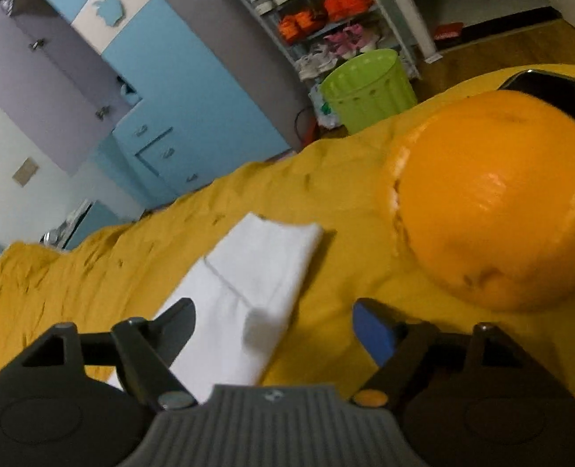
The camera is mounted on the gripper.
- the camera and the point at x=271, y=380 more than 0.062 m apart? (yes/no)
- yes
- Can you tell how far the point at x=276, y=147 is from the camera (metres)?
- 1.308 m
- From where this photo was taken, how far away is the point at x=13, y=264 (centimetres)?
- 102.4 cm
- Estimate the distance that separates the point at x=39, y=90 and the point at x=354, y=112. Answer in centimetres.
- 140.6 cm
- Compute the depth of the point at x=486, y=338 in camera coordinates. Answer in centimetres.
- 7.3 cm
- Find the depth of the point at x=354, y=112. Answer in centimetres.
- 97.3 cm
